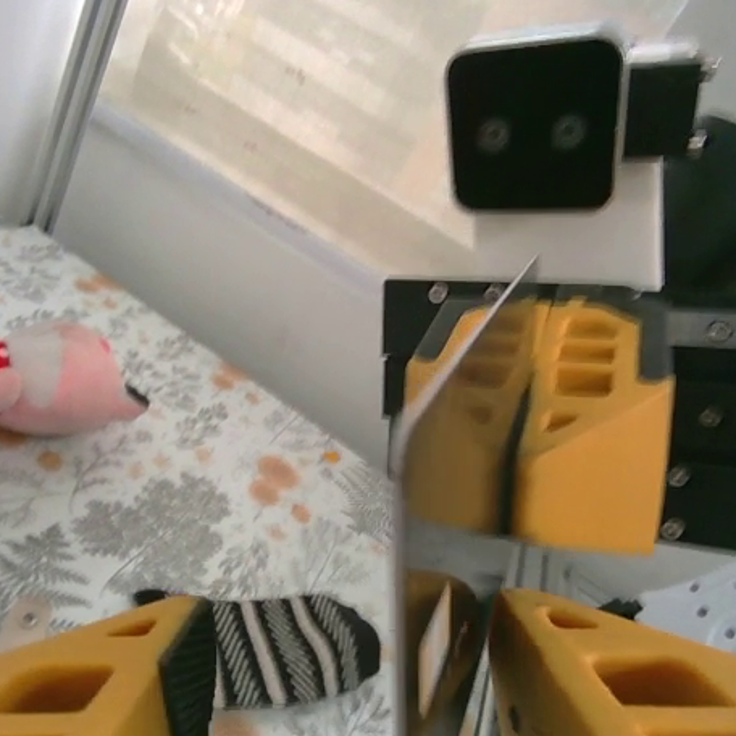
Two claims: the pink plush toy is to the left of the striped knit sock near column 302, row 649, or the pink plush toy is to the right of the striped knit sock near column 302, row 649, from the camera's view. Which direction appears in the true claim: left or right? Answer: left
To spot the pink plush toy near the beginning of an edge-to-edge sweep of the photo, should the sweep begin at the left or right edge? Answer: left
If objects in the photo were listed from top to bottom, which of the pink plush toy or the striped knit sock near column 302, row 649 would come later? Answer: the striped knit sock
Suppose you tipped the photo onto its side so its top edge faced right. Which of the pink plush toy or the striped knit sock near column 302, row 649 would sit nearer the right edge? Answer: the pink plush toy
